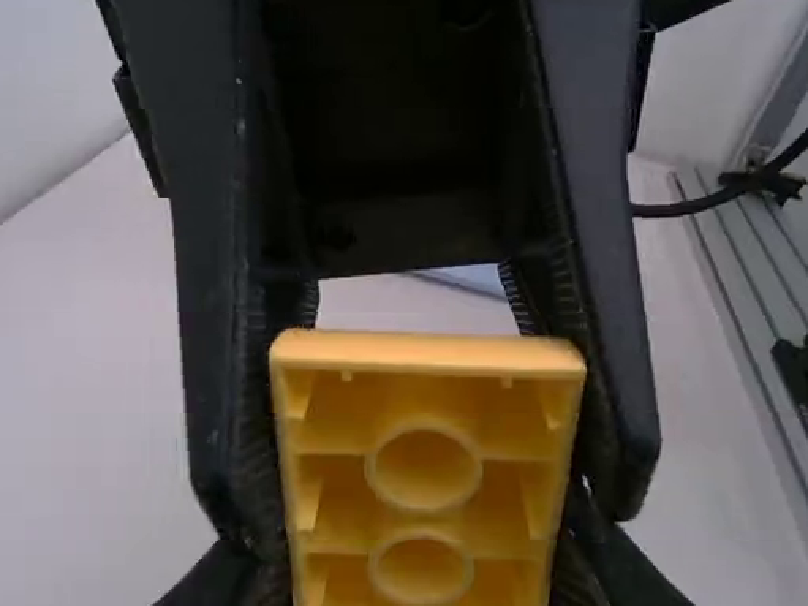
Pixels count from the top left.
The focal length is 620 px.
the yellow block near x=424, y=491 camera range (centimeters): 6.9
